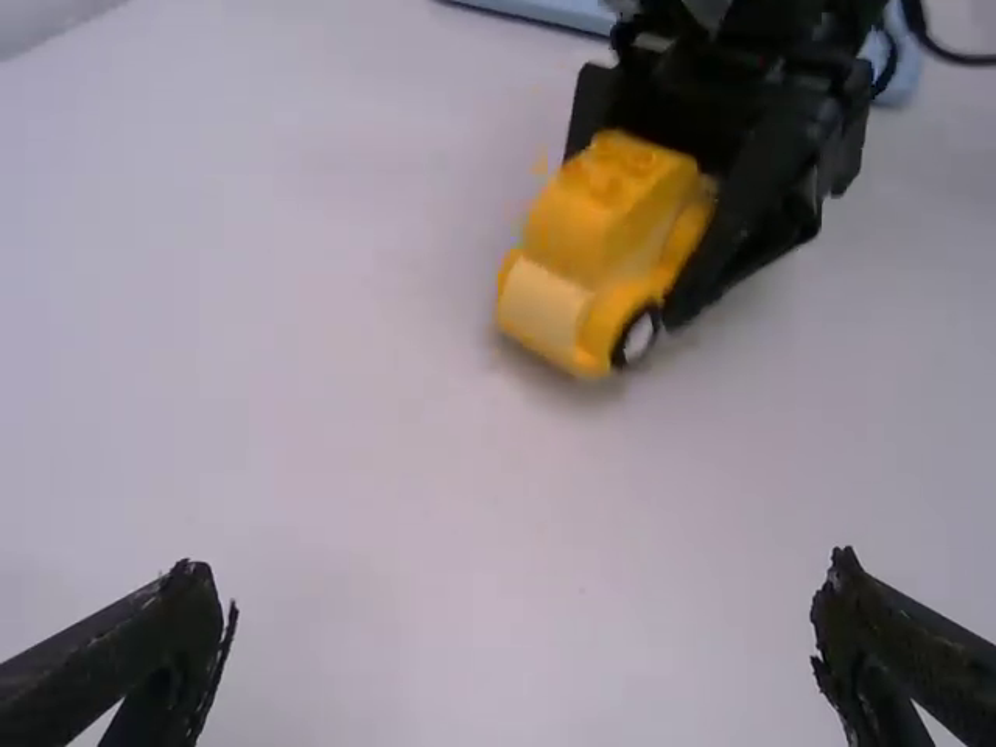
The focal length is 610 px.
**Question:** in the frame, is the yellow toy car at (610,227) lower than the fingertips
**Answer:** No.

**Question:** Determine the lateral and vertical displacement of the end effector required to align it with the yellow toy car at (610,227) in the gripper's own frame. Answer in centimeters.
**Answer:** It's 3.1 centimeters right and 3.1 centimeters up in the gripper's frame.

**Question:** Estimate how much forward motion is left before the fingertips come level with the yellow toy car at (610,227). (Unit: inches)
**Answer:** Close to 4.8 inches.

